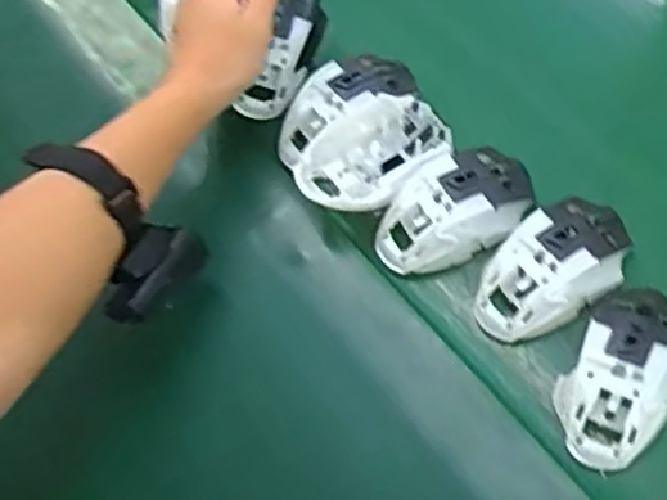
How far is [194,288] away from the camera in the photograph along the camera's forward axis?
1.877 feet

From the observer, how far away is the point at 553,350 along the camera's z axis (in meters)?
0.482

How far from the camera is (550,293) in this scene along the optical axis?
47.3cm

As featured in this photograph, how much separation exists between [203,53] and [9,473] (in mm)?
302

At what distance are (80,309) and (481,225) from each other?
0.816 feet

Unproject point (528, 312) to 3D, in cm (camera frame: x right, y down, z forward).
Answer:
(12.3, 4.0, 47.9)

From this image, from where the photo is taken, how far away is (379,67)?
60.9 centimetres

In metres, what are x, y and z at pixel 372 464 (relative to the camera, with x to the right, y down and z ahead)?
(0.024, 0.132, 0.473)

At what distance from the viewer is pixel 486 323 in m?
0.495

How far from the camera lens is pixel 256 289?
55.8 cm

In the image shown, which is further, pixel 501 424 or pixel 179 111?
pixel 179 111

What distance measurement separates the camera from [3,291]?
42.7 centimetres

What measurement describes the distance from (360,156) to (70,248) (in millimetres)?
207

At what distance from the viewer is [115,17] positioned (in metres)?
0.716

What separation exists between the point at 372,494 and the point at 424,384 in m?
0.074

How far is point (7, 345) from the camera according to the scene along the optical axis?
0.423 metres

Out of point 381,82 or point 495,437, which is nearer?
point 495,437

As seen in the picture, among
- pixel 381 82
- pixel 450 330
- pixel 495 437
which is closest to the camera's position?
pixel 495 437

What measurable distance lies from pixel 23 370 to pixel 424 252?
24.5 cm

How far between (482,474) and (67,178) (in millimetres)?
297

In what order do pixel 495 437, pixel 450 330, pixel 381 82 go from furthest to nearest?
pixel 381 82 → pixel 450 330 → pixel 495 437

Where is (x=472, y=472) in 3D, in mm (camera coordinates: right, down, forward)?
(83, 133, 452)

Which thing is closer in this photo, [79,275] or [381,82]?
[79,275]
